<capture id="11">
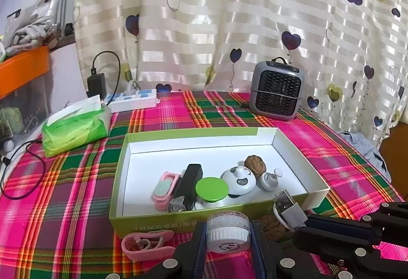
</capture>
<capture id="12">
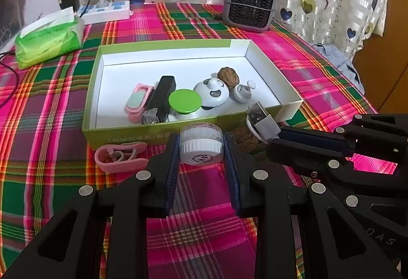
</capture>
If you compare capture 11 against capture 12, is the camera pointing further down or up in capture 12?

down

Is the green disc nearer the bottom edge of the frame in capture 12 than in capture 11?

no

